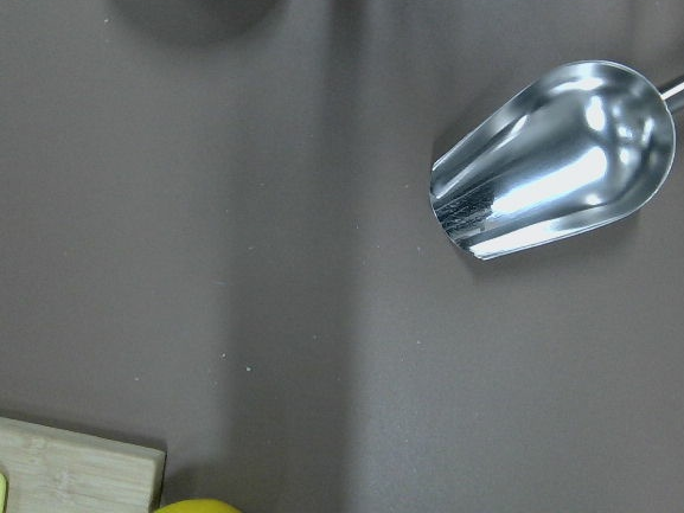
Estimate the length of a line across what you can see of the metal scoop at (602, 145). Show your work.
Real size ≈ 9.4 cm
Endpoints: (575, 62), (626, 214)
Size in pixels = √((626 − 575)² + (214 − 62)²) = 160 px
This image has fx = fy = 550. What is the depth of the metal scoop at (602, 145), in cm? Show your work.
Distance from the camera = focal length × real size ÷ size in pixels = 550 × 9.4 ÷ 160 = 32.3 cm
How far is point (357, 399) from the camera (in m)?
0.367
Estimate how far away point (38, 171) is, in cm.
38.1
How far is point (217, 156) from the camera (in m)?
0.373
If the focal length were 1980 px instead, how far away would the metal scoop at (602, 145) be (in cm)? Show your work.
Distance from the camera = focal length × real size ÷ size in pixels = 1980 × 9.4 ÷ 160 = 116.3 cm
